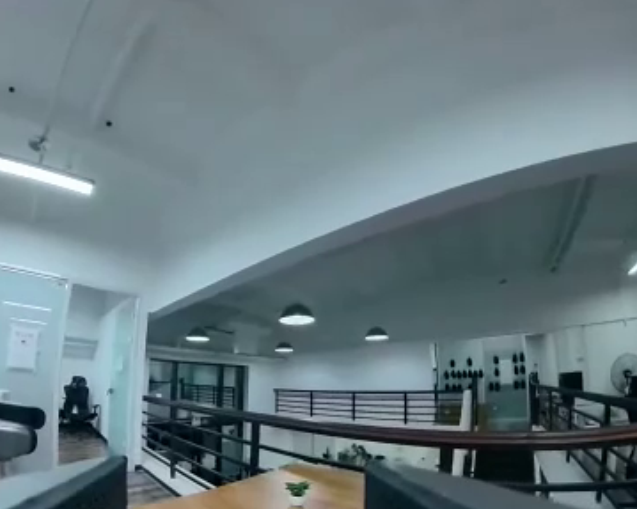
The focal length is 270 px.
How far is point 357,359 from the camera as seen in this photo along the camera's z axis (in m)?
7.298

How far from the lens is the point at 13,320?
1622 mm

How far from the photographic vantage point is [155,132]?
2523 mm

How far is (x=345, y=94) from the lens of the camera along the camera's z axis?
216.2 centimetres

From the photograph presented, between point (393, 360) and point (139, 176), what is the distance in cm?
680.1

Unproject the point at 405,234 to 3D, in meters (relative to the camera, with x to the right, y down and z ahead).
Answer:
(1.356, -0.329, 4.393)

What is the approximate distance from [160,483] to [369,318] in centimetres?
601.0

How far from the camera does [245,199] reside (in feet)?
8.144

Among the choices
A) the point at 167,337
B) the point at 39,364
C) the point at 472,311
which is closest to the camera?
the point at 39,364

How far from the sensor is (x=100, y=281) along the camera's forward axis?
8.625ft

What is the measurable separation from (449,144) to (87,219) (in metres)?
3.811

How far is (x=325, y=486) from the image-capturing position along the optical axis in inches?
35.43

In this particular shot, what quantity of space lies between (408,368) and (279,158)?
240.57 inches

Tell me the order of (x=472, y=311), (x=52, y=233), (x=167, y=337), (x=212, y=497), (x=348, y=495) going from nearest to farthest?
(x=212, y=497), (x=348, y=495), (x=52, y=233), (x=167, y=337), (x=472, y=311)

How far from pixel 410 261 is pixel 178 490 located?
199.00 inches

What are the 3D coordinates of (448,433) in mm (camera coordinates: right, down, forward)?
(655, 774, 1067)

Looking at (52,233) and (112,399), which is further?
(112,399)

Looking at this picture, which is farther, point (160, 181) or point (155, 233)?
point (155, 233)

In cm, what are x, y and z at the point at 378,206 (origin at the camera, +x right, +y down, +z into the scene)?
(34.8, -27.9, 163.3)

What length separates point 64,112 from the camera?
75.11 inches

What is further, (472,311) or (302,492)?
(472,311)

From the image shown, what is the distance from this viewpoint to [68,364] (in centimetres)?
349.8

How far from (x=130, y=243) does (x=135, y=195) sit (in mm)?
664
